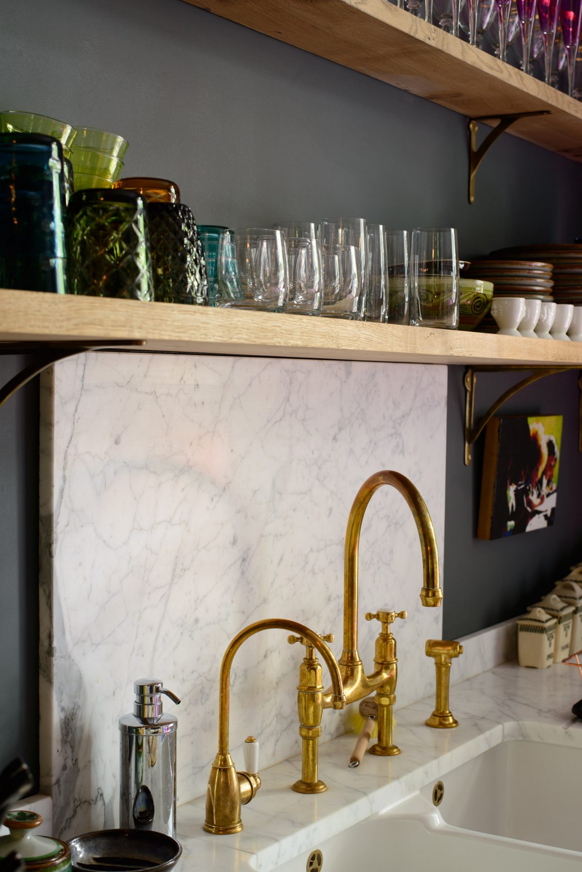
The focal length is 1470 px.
How far does the clear drinking glass at (341, 259) lie from the point of view of this shot? Tell me briefly.
Estimated at 1.87 meters.
Estimate how far from the lens the green glass jar at (109, 245) is. Tell me briefly.
Roughly 1.51 meters.
Can you tell how far the brass bridge faucet at (384, 640) is from the camera? Tell me briefly.
It's roughly 2.21 meters from the lens.
The chrome soap dispenser at (147, 762): more than 4 meters from the lens or not? (yes/no)
No
How far back from the lens is the scrub brush at (364, 728)? Tell me briefly.
It's about 2.18 meters away.
Work out how much farther point (503, 165) lies from the camera than point (357, 204) does. Tell me briefly.
0.46 meters farther.
how far away is point (245, 416) from the camera in this shot
Tell me briefly.
The camera is 2.02 meters from point (245, 416).
